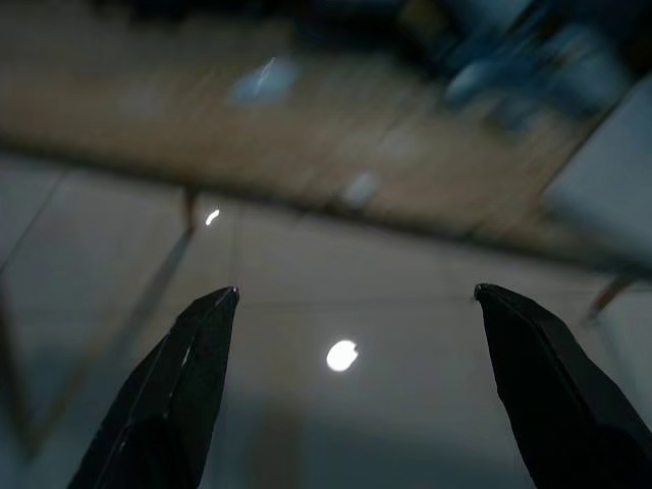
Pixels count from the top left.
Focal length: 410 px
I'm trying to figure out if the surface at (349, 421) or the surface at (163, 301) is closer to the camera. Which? The surface at (349, 421) is closer.
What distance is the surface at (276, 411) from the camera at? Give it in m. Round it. About 0.80 m.
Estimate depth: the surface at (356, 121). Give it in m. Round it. Looks like 0.16 m.
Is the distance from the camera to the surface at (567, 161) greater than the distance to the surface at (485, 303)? yes
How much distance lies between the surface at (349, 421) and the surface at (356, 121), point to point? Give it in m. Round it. ~0.76 m
